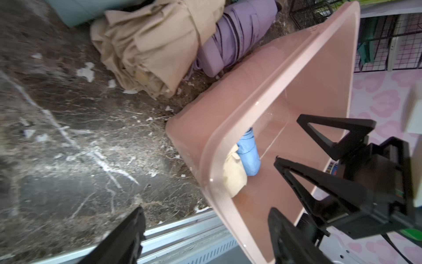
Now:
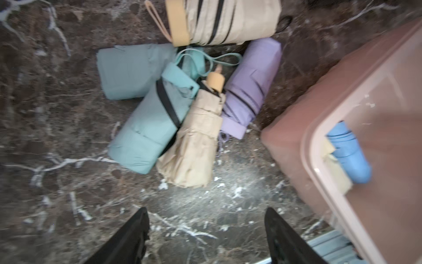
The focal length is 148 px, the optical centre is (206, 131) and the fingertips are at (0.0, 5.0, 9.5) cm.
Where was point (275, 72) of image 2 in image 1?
[266, 29]
